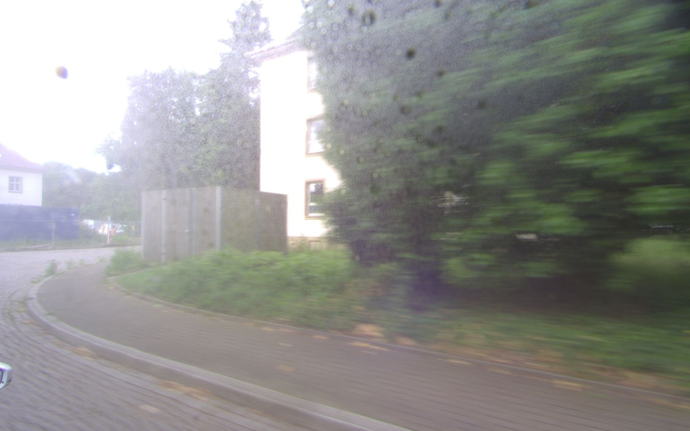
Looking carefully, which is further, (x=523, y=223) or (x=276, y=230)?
(x=276, y=230)

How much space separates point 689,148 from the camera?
349cm

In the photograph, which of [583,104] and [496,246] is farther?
[496,246]

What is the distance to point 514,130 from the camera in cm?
388

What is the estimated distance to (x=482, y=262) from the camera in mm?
4304

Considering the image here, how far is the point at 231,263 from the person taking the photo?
7739 millimetres

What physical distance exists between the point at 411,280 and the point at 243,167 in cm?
2192

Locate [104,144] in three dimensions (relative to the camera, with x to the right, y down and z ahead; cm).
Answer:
(-4980, -1409, 7745)

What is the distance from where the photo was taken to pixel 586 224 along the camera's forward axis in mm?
3869

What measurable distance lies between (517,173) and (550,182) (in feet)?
1.39

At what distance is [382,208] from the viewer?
4.96 m

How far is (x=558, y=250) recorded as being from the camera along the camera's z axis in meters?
4.16

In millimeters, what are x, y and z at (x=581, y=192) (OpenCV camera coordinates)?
(2347, -219, 3727)

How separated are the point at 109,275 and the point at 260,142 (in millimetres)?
18503

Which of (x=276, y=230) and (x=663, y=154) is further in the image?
(x=276, y=230)

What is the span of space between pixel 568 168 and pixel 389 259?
3.85 metres

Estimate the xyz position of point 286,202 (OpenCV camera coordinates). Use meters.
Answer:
(-2.24, -0.49, 14.25)

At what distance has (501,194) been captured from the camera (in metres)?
4.24

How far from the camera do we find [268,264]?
8501 millimetres

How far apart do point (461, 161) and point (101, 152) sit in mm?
90153

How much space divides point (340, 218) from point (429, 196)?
160cm

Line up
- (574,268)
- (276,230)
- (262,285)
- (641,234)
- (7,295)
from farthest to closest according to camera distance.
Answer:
1. (276,230)
2. (7,295)
3. (262,285)
4. (574,268)
5. (641,234)

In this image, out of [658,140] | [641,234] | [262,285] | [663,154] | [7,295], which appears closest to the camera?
[658,140]
